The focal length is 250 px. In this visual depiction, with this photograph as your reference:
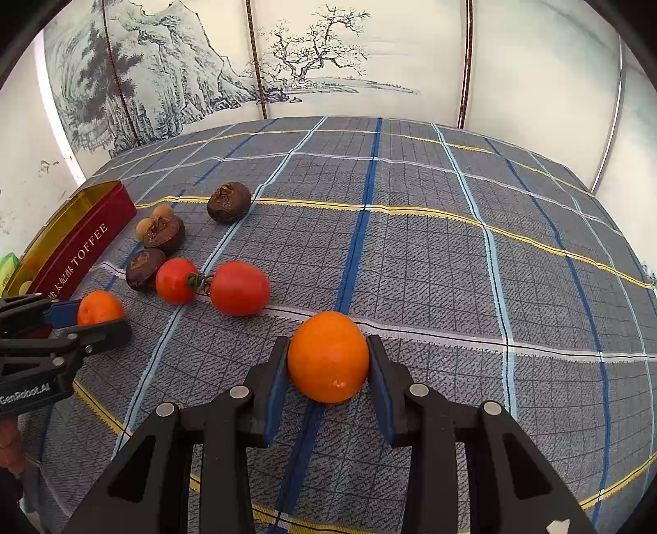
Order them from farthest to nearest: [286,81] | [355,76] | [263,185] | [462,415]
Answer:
[286,81], [355,76], [263,185], [462,415]

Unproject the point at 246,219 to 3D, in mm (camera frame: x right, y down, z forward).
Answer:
(-70, -52, 209)

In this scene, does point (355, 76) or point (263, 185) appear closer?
point (263, 185)

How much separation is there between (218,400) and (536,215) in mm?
315

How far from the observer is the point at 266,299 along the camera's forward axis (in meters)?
0.139

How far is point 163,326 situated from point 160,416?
0.105 meters

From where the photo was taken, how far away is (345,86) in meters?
0.458

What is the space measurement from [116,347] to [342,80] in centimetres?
62.7

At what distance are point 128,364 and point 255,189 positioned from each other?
0.651 feet

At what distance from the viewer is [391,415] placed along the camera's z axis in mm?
68

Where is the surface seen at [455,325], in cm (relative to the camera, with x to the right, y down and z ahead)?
(7.5, 2.7, 13.2)

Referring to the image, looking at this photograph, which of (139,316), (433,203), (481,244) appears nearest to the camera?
(139,316)

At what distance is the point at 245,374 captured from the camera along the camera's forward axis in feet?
0.401

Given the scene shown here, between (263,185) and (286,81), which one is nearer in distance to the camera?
(263,185)

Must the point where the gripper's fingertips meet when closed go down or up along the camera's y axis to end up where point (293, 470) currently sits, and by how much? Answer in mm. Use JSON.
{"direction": "down", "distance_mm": 50}

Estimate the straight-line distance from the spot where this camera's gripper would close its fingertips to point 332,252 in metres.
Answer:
0.071

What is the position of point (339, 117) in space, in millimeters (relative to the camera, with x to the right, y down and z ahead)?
(25, -310, 413)

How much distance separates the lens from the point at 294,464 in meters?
0.092

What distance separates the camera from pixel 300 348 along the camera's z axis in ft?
0.325

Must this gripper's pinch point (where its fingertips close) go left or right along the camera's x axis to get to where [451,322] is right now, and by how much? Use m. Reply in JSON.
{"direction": "right", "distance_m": 0.072}

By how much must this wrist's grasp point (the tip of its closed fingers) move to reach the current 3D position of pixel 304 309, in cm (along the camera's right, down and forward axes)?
(-1.4, -1.9, 1.7)

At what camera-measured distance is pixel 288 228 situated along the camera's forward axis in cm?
19.6

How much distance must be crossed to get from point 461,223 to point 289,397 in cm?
18.5

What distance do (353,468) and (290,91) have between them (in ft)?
2.261

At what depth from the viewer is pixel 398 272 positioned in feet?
0.524

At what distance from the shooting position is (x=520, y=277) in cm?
14.9
